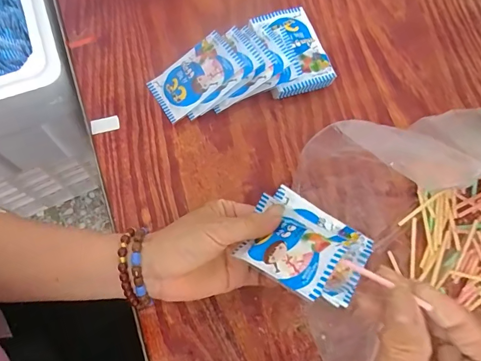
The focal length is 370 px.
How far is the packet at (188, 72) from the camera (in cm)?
42.8
